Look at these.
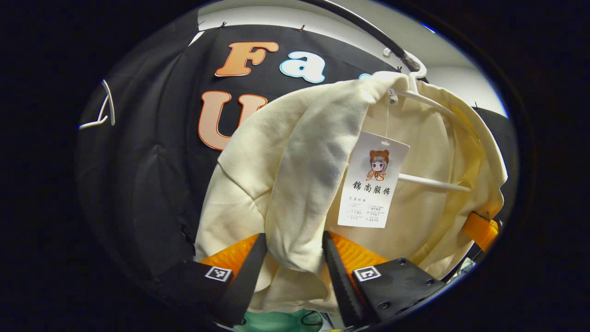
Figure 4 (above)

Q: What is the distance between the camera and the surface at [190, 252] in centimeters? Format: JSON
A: {"value_cm": 71.2}
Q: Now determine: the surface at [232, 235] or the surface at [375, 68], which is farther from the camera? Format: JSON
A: {"value": "surface at [375, 68]"}
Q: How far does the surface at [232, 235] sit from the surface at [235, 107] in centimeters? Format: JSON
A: {"value_cm": 62.7}
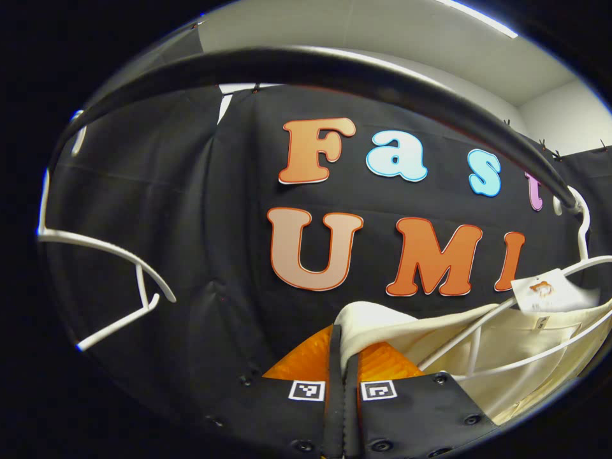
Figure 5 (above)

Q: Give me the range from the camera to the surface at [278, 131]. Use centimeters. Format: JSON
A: {"value_cm": 77.2}
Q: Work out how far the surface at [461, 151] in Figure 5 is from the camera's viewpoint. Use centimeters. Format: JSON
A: {"value_cm": 62.6}
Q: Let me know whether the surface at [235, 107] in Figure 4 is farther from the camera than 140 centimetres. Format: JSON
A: {"value": false}
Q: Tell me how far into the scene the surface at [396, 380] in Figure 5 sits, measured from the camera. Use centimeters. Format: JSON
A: {"value_cm": 5.9}
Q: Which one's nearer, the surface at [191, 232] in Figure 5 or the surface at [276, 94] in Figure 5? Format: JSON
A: {"value": "surface at [191, 232] in Figure 5"}
